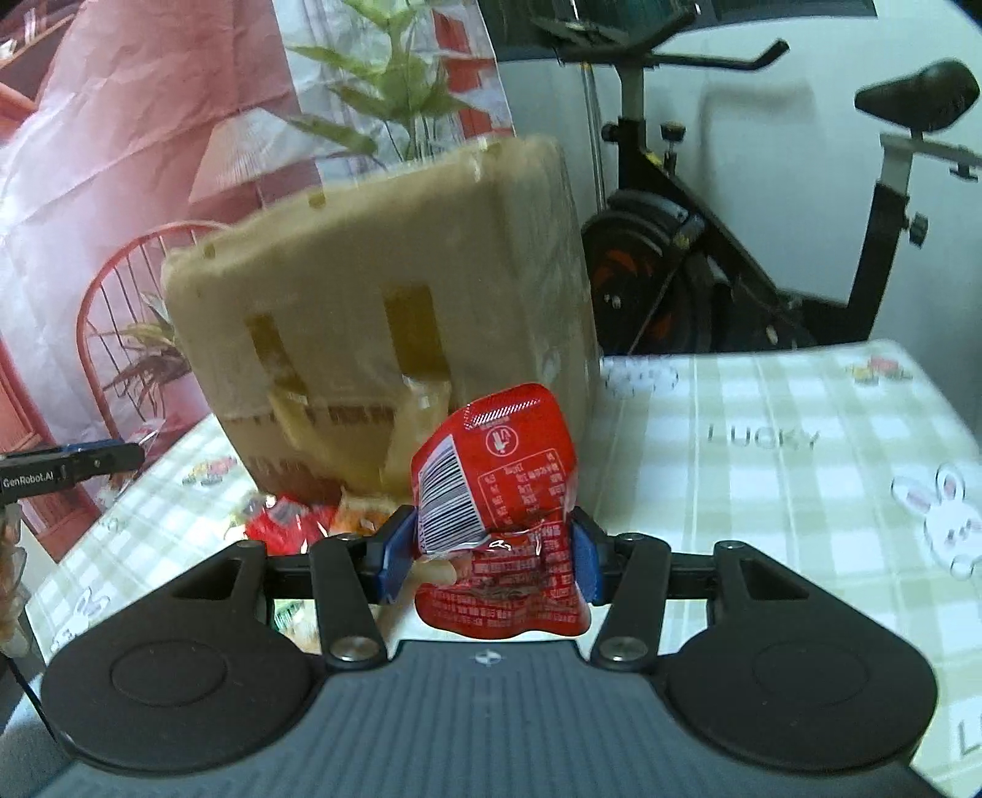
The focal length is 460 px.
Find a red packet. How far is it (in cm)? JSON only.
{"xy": [496, 475], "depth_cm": 11.9}
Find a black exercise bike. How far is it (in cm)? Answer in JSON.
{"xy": [673, 281], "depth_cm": 91.9}
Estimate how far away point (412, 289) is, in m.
0.21
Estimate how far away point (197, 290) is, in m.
0.26
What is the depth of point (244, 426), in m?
0.33
